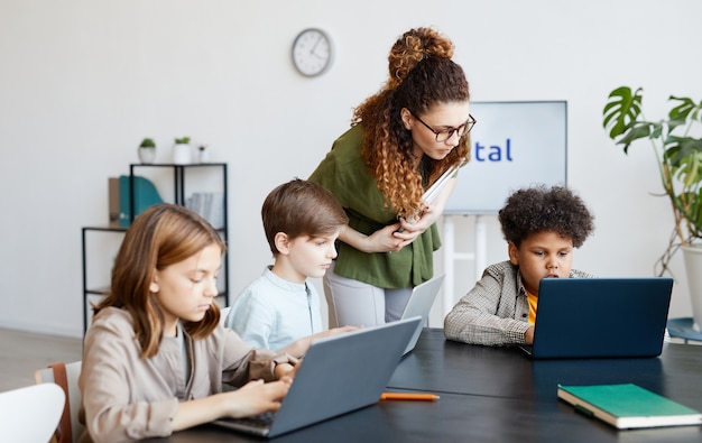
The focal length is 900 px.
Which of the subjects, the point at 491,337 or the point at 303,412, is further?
the point at 491,337

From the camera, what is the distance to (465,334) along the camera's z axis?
2.24 metres

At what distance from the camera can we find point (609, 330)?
205 centimetres

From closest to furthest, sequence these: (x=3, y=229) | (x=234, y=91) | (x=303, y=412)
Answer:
(x=303, y=412)
(x=234, y=91)
(x=3, y=229)

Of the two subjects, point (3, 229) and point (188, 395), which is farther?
point (3, 229)

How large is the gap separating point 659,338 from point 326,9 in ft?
10.2

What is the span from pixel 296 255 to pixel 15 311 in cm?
438

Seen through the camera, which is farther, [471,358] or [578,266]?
[578,266]

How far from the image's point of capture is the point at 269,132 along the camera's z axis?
495 centimetres

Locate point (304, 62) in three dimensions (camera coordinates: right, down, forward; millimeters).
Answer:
(-249, -853, 4809)

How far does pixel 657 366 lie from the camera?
6.56 feet

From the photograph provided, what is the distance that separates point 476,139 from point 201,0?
1.95 meters

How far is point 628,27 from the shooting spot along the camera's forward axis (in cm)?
414

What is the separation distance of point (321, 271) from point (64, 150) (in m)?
3.93

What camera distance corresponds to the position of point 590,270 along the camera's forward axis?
4273 mm

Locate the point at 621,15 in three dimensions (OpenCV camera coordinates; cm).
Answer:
(125, -95, 414)

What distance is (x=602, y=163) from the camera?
4211 millimetres

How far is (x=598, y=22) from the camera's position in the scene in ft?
13.7

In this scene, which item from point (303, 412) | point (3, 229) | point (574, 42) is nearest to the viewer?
point (303, 412)

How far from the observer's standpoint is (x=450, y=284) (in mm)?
4258

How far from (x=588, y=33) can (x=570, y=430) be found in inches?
120

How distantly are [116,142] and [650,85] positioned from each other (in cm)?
312

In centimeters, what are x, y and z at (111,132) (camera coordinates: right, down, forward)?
(-146, -54, 548)
